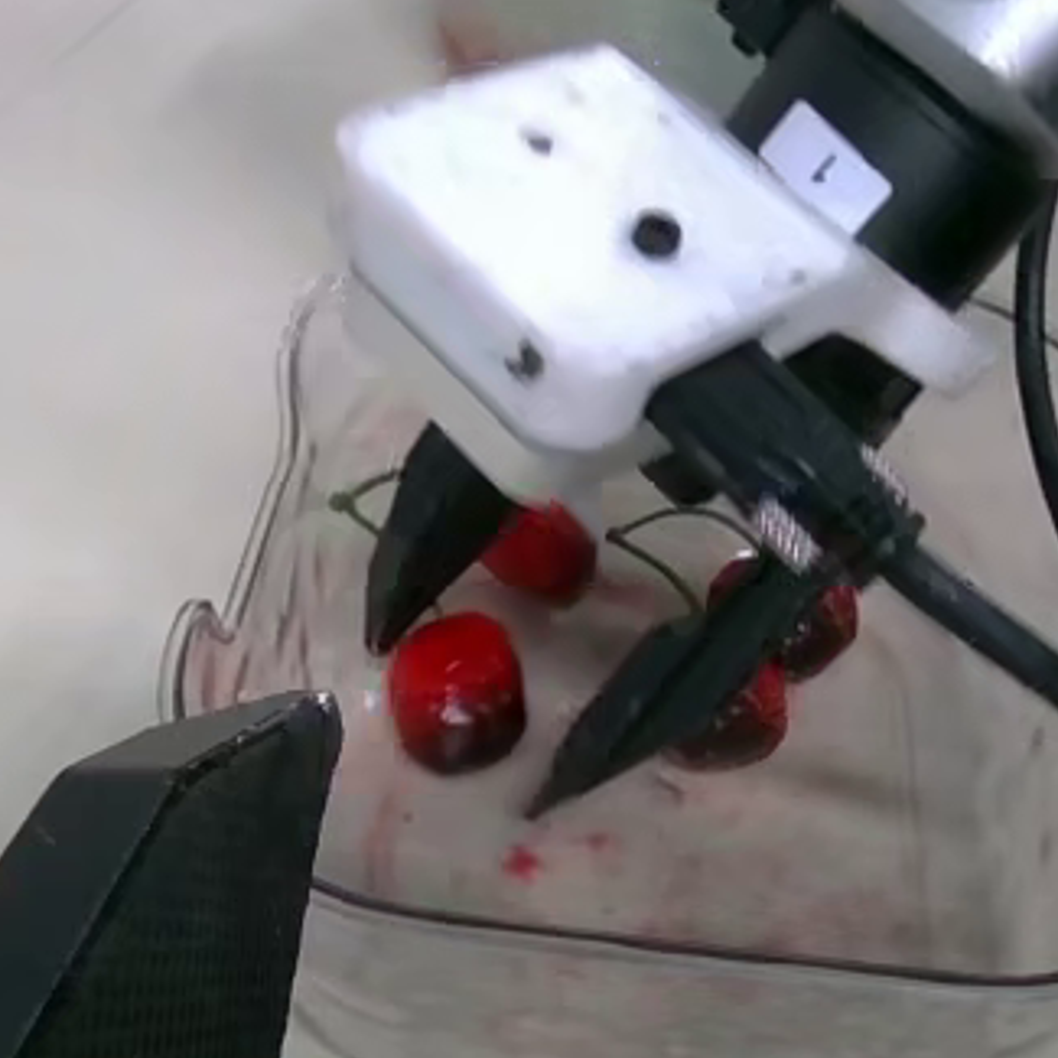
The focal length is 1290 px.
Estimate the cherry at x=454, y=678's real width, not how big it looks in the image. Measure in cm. approximately 2.6 centimetres
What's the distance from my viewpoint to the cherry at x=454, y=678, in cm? approximately 24.1 centimetres
